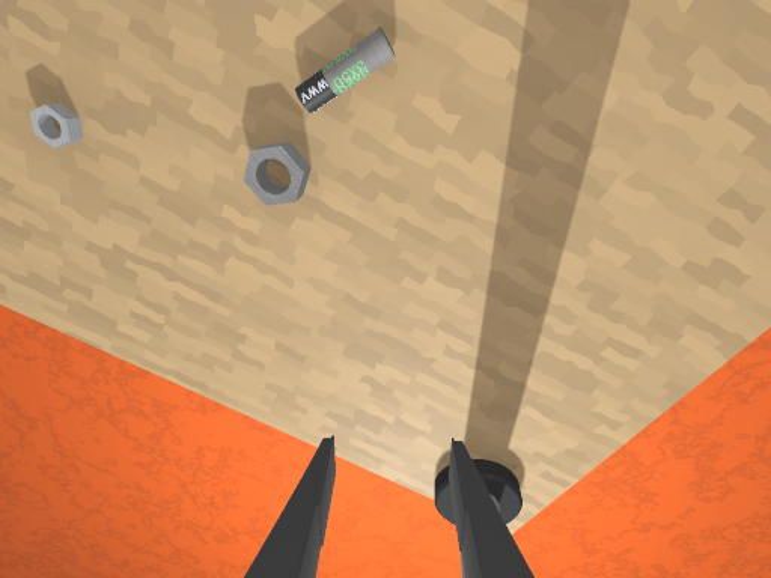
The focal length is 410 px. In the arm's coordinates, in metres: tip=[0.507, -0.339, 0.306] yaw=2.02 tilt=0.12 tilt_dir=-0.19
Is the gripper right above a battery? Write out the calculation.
Battery: pixel (345, 71)
Going straight down, the gripper lands at: (416, 225)
Error right in the picture ≈ -0.046 m
Error up in the picture ≈ 0.103 m
Picture right, in the arm's axes = (cos(yaw), sin(yaw)) = (cos(2.02), sin(2.02)) = (-0.434, 0.901)
Picture up, in the arm's axes = (-sin(yaw), cos(yaw)) = (-0.901, -0.434)
Move = error right × picture right + error up × picture up = -0.046 × (-0.434, 0.901) + 0.103 × (-0.901, -0.434) = (-0.073, -0.086) m
Goal = tip + move = (0.507, -0.339) + (-0.073, -0.086) = (0.434, -0.425) m
Length of the move = √((-0.073)² + (-0.086)²) = 0.113 m
Lined up (within 0.02 m)? 0.113 ≥ 0.02, so no
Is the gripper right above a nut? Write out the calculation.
Nut: pixel (262, 178)
Going straight down, the gripper lands at: (416, 225)
Error right in the picture ≈ -0.112 m
Error up in the picture ≈ 0.035 m
Picture right, in the arm's axes = (cos(yaw), sin(yaw)) = (cos(2.02), sin(2.02)) = (-0.434, 0.901)
Picture up, in the arm's axes = (-sin(yaw), cos(yaw)) = (-0.901, -0.434)
Move = error right × picture right + error up × picture up = -0.112 × (-0.434, 0.901) + 0.035 × (-0.901, -0.434) = (0.017, -0.116) m
Goal = tip + move = (0.507, -0.339) + (0.017, -0.116) = (0.524, -0.455) m
Length of the move = √(0.017² + (-0.116)²) = 0.117 m
Lined up (within 0.02 m)? 0.117 ≥ 0.02, so no
